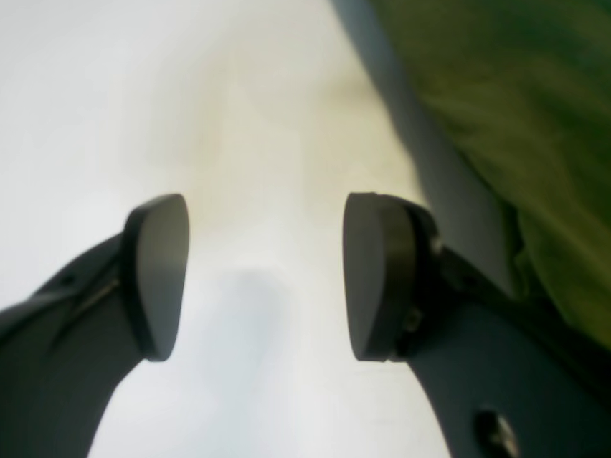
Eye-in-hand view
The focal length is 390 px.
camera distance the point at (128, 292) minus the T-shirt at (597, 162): -0.078 m.
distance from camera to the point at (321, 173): 0.161 m.
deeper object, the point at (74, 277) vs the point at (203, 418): The point at (203, 418).
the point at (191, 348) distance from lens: 0.139 m.
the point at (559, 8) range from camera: 0.173 m.
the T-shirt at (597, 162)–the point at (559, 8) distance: 0.069 m.
